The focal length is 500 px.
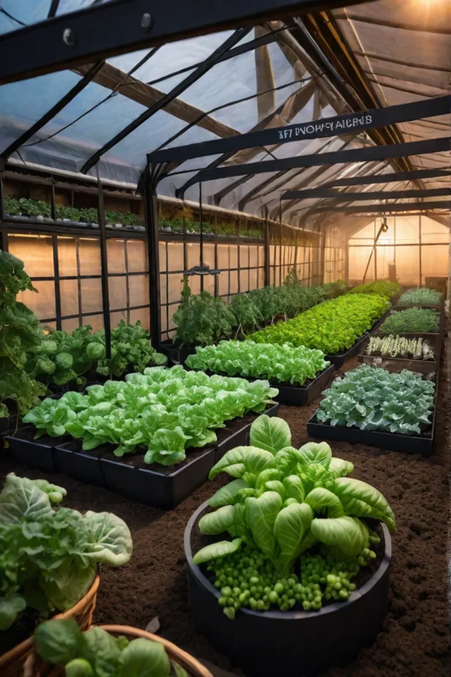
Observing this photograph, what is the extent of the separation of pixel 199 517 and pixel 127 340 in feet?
10.1

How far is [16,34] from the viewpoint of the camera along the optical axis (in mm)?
2201

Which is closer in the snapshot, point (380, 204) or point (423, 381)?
point (423, 381)

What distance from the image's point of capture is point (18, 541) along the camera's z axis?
1.49 m

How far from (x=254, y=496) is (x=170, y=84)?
4.14 metres

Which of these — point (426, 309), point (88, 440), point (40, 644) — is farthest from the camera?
point (426, 309)

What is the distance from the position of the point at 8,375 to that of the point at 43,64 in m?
1.67

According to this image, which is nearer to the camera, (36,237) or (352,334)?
(36,237)

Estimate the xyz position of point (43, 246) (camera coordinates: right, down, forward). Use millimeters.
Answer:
(-1893, -957, 5168)

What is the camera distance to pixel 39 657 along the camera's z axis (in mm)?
1374

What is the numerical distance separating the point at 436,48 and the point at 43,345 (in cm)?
392

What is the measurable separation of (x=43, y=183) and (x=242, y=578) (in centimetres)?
453

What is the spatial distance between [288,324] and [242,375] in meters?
2.42

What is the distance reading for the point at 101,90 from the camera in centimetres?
437

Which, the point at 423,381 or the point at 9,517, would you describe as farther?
the point at 423,381

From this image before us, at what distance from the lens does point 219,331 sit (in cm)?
662

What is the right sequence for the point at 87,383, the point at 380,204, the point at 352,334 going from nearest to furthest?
the point at 87,383 → the point at 352,334 → the point at 380,204

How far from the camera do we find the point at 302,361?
4.87m

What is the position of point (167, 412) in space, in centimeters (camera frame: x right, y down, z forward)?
(-38, 49, 325)

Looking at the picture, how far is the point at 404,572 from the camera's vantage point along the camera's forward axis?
2281 mm

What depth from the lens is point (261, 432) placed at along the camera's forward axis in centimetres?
251

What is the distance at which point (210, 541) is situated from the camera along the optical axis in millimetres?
2104

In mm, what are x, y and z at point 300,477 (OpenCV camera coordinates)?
(318, 589, 2119)
